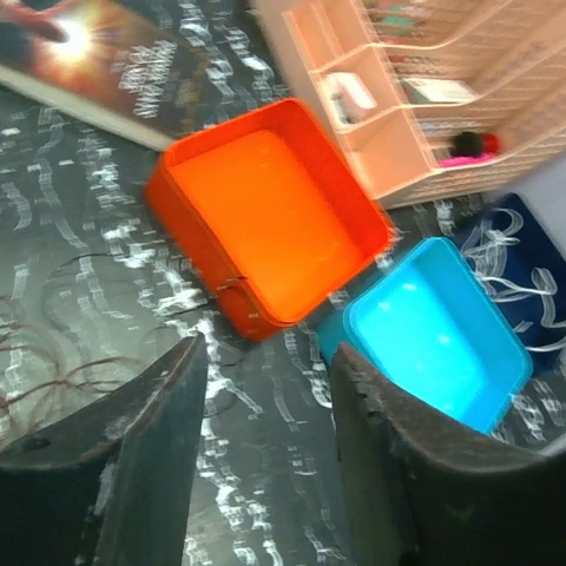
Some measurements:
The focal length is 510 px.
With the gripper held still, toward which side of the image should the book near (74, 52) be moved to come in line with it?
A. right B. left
A
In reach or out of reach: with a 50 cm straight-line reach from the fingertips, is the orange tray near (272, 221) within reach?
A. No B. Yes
B
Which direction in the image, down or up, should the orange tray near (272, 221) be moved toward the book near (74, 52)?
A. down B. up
B
